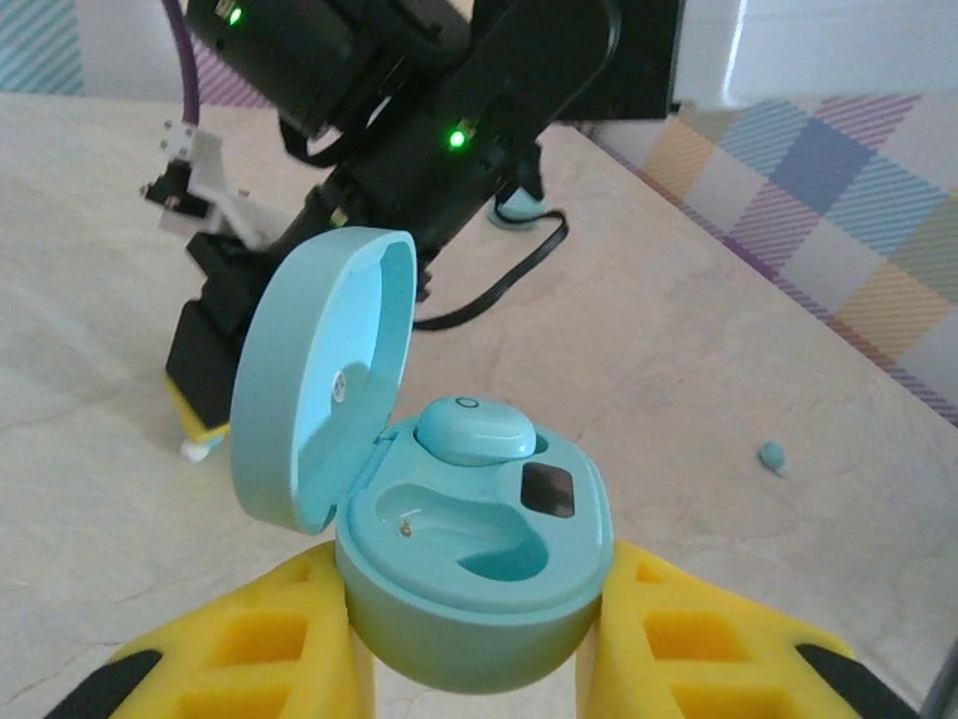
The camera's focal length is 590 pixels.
1. What's the camera's distance to the seated earbud near (475, 430)?
9.8 cm
2. What's the camera's distance to the loose earbud near (773, 456)?
44.4 cm
3. What's the camera's distance to the table near (720, 345)?
56.1 cm
4. What's the camera's distance to the open charging case near (449, 614)?
6.6 cm
